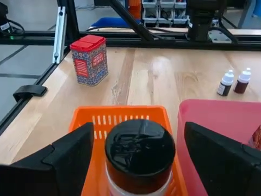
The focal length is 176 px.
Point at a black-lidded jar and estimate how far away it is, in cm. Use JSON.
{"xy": [140, 151], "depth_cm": 9.8}
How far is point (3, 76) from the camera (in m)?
2.051
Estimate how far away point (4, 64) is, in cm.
228.2
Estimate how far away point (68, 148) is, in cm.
6.9
